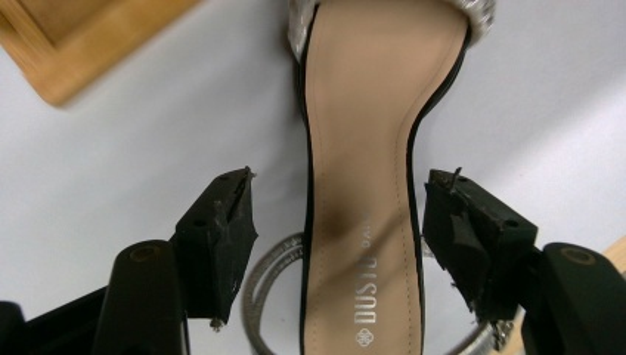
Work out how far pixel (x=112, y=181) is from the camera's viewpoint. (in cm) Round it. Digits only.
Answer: 18
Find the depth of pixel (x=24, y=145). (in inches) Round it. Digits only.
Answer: 7
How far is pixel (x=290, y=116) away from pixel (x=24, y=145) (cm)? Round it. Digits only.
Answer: 14
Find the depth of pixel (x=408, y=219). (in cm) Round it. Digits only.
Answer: 14
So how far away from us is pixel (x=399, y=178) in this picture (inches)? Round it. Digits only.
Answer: 6
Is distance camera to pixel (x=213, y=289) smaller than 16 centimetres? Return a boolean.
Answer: true
